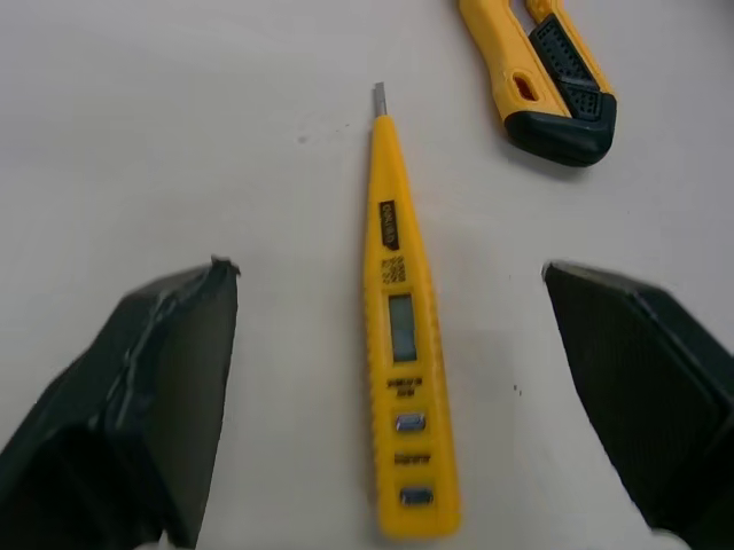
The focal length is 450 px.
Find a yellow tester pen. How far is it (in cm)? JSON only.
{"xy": [419, 504], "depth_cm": 9.6}
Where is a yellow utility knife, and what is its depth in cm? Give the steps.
Location: (554, 96)
Edges: (493, 95), (591, 56)
Size in pixels = √((591 - 493)² + (95 - 56)²) = 105 px
Physical size ≈ 3.7 cm
Depth = focal length · physical size / size in pixels = 450 · 3.7 / 105 = 15.9 cm
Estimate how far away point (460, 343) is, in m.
0.12
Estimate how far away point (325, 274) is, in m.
0.12
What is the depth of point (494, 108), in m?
0.15
